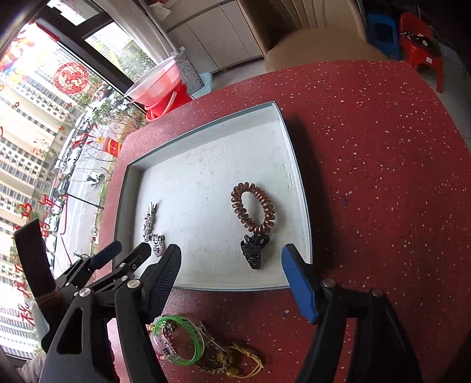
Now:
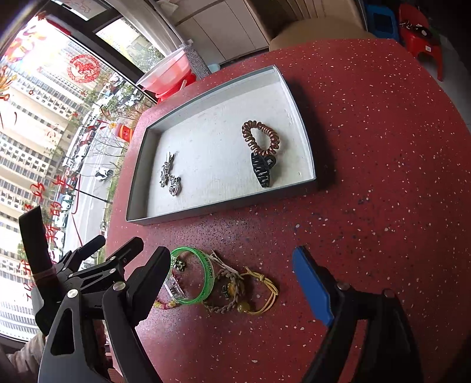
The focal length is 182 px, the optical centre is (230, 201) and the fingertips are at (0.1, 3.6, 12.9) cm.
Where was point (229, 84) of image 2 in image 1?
[219, 122]
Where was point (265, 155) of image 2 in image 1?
[257, 233]
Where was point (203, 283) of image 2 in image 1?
[193, 349]
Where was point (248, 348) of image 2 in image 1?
out of view
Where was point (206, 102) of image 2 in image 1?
[193, 141]
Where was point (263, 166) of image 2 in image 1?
[254, 250]
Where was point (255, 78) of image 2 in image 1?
[250, 116]
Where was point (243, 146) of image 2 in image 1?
[233, 211]
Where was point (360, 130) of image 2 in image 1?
[370, 200]
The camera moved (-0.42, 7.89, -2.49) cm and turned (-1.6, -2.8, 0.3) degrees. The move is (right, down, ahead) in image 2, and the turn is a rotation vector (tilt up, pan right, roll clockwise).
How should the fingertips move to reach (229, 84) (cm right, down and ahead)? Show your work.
In image 1: (219, 122)
Lens distortion: too large to triangulate
Estimated depth ≈ 24.9 cm
Right of the camera ≈ -0.2 cm
Down from the camera ≈ -18.8 cm
Offset = (right, down, depth) − fingertips = (-0.2, -18.8, 24.9) − (0.1, 3.6, 12.9) = (-0.3, -22.4, 12.0) cm
Between the fingers? no
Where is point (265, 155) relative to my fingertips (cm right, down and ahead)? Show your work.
In image 1: (257, 233)
Lens distortion: small
Without the rotation = (257, 233) rotated by (1.6, 2.8, -0.3) degrees = (266, 228)
Shift in y = 228 − 155 = 73 px
Pixels from centre = 228 − 201 = 27 px
Depth = (focal length × move down − pixels from centre × move ahead) / shift = (182 × 7.89 − 27 × (-2.49)) / 73 = (1435.98 − (-67.23)) / 73 = 1503.21 / 73 = 20.6 cm
Right of the camera ≈ 4.1 cm
Down from the camera ≈ -5.4 cm
Offset = (right, down, depth) − fingertips = (4.1, -5.4, 20.6) − (0.1, 3.6, 12.9) = (4.0, -9.0, 7.7) cm
Between the fingers? no
